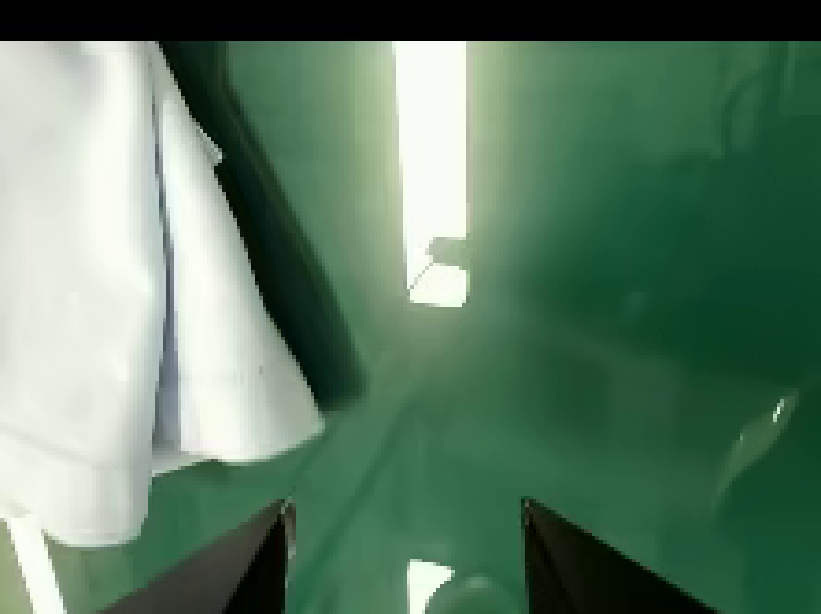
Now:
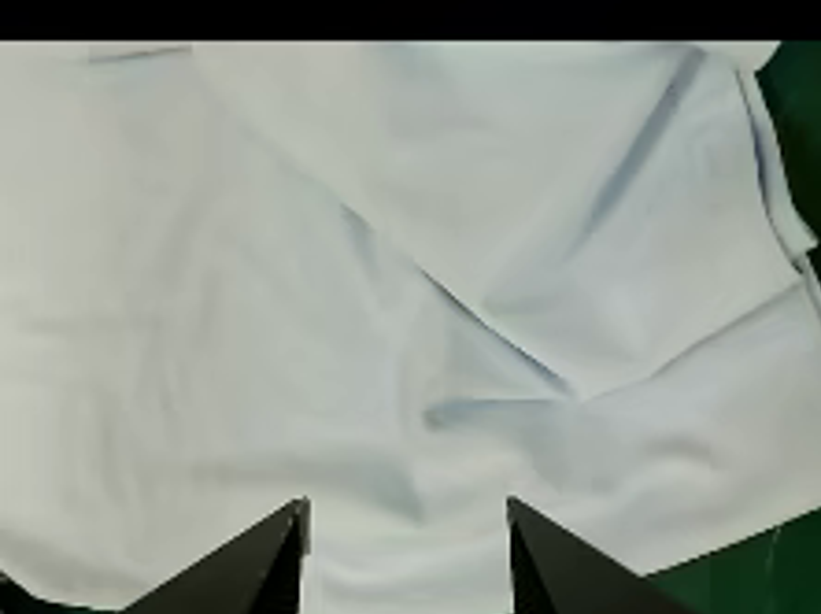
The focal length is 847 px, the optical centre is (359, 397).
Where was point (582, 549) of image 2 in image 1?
on the gripper
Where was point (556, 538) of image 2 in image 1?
on the gripper
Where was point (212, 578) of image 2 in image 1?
on the gripper
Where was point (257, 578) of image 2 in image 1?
on the gripper
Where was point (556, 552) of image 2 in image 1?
on the gripper
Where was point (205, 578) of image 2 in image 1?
on the gripper
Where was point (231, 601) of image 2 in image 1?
on the gripper
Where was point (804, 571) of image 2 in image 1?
out of view
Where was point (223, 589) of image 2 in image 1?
on the gripper
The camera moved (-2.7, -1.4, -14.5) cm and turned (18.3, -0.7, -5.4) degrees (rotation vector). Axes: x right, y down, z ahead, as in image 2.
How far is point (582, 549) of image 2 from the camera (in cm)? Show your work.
Same point in image 1: it moves with the camera, so can't triangulate
Depth: about 14.5 cm
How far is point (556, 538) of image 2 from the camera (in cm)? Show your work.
Same point in image 1: it moves with the camera, so can't triangulate
Depth: about 15.0 cm
